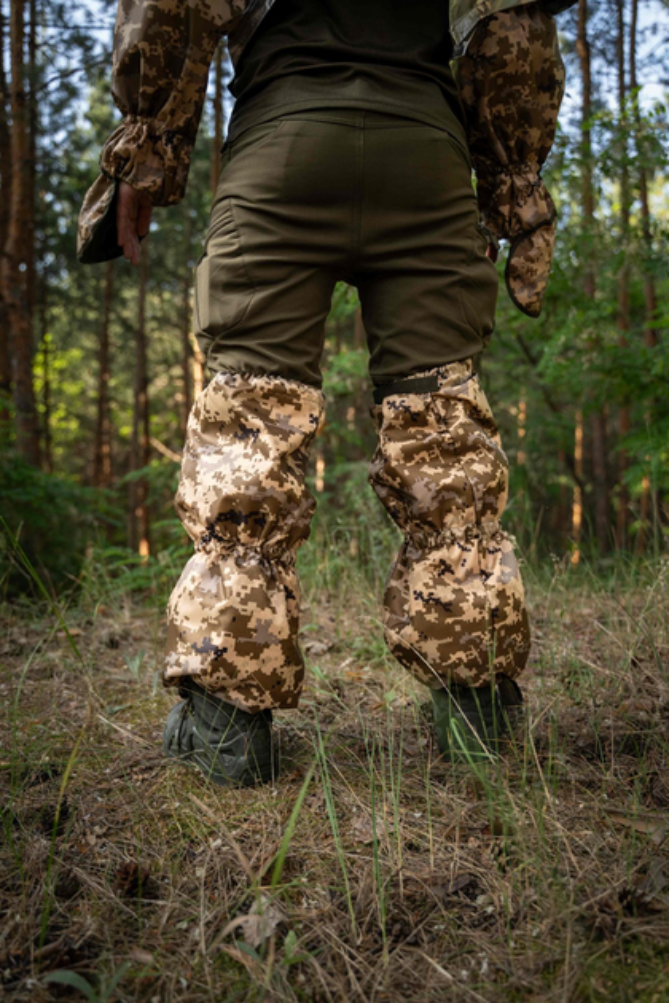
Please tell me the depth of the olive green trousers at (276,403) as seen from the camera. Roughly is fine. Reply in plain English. 1.3 m.
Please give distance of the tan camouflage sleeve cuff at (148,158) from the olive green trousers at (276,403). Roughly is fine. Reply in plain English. Best guess: 0.4 m.
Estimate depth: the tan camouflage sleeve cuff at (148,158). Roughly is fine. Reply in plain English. Its depth is about 1.3 m.
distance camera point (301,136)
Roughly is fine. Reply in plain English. Roughly 1.3 m.
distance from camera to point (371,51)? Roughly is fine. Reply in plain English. 1.3 m, roughly.
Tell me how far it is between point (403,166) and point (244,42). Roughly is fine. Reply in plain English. Somewhere around 0.3 m.
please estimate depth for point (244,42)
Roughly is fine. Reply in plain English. The camera is 1.3 m from point (244,42).
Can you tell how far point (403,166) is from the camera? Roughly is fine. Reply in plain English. 1.3 m, roughly.
